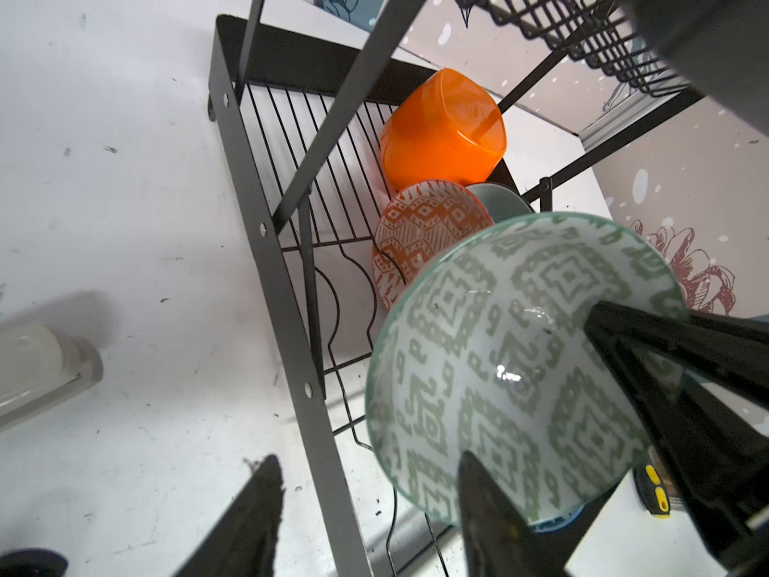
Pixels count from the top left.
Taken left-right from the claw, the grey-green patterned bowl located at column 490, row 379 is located 6.4 cm right.
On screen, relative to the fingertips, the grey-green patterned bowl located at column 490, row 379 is higher.
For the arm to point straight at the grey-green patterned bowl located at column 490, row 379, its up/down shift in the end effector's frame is 2.8 cm down.
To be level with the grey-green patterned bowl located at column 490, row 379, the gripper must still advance 6.5 cm.
